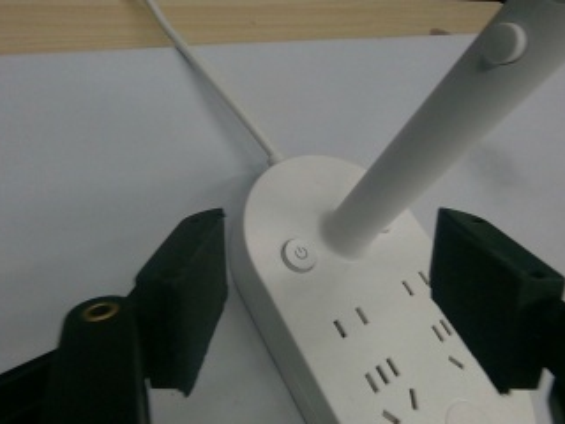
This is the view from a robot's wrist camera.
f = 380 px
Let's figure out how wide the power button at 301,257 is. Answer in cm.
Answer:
To fit around the power button at 301,257, the fingers should spread 1.3 cm.
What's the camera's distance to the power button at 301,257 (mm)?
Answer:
The depth of the power button at 301,257 is 171 mm.
